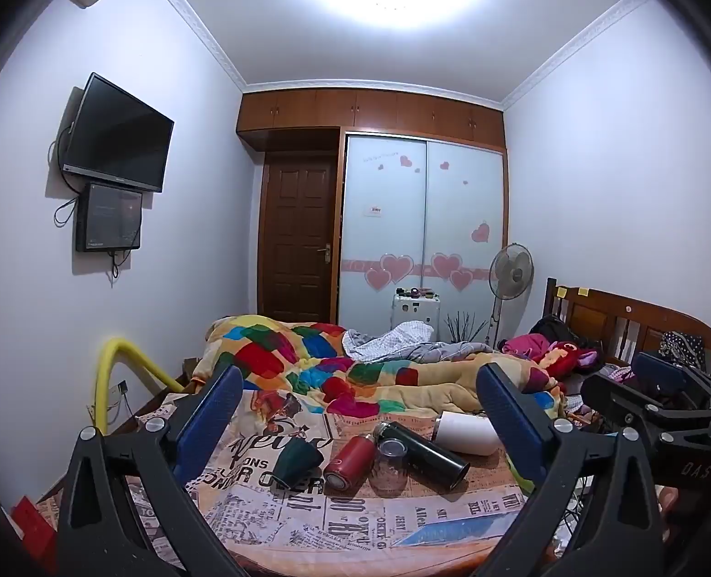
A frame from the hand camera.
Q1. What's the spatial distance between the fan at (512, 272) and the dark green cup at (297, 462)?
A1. around 75.7in

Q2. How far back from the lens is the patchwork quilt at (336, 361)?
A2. around 43.1in

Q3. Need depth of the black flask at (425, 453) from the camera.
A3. around 17.2in

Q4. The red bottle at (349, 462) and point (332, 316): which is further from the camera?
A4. point (332, 316)

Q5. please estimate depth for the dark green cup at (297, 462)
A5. around 16.3in

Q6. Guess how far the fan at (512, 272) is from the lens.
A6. around 71.6in

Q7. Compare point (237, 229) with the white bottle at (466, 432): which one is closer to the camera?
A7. the white bottle at (466, 432)

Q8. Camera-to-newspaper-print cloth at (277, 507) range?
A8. around 13.8in

